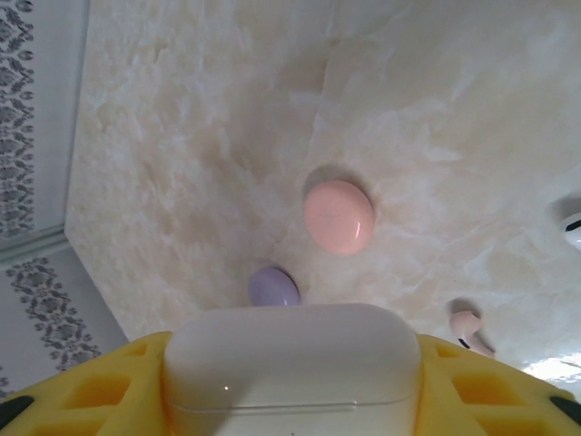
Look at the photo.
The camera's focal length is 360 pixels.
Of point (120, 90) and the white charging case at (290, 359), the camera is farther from point (120, 90).
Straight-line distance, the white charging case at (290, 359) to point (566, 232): 14 centimetres.
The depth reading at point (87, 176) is 51 centimetres.
